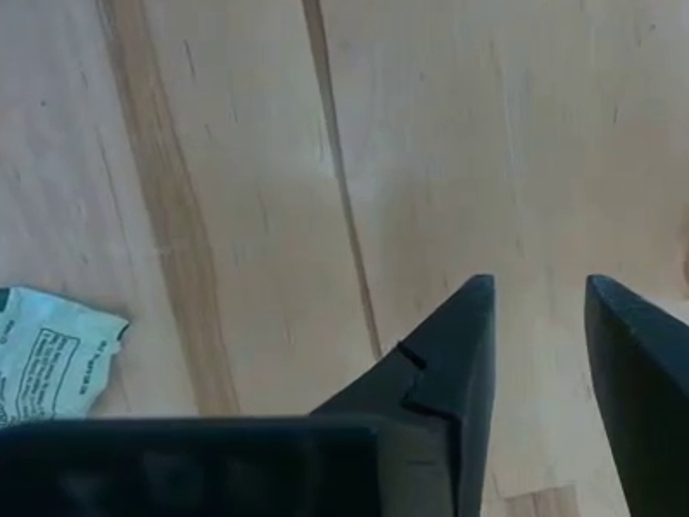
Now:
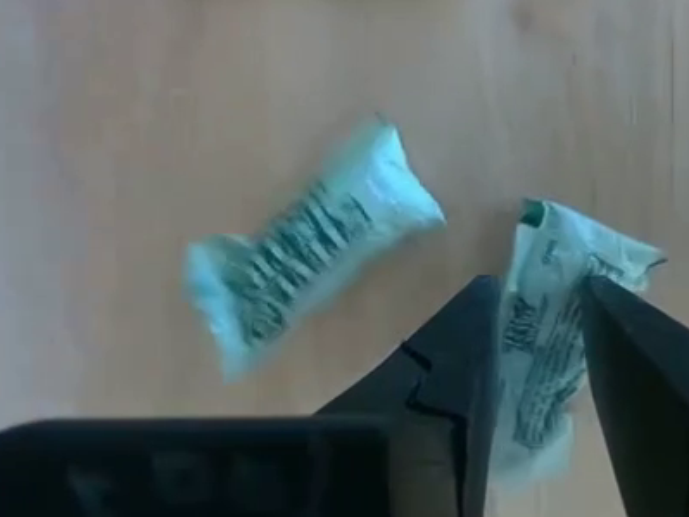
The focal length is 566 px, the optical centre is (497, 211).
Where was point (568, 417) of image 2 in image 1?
hidden
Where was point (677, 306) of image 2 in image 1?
[163, 367]
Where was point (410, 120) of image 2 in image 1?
out of view
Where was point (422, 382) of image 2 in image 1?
on the gripper
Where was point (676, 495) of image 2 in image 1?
on the gripper
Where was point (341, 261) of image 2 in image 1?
out of view
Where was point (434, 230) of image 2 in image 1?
out of view
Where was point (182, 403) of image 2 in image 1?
out of view
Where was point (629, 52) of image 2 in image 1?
[65, 161]
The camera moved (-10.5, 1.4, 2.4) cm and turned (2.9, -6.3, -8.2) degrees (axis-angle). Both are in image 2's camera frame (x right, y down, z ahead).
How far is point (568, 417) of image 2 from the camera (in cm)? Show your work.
Same point in image 1: hidden, so can't triangulate
Depth by eye ~ 11.2 cm
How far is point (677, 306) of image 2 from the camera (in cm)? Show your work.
Same point in image 1: (163, 367)
Lens distortion: small
With the camera's turn undone = (163, 367) rotated by (-2.9, 6.3, 8.2) degrees = (219, 345)
Shift in x = 219 - 677 = -458 px
Pixels from centre = 219 - 497 = -278 px
Depth = (focal length * move right - pixels from centre * move ahead) / shift = (566 * (-10.5) - (-278) * 2.4) / (-458) = (-5943 - (-667.2)) / (-458) = -5275.8 / (-458) = 11.5 cm
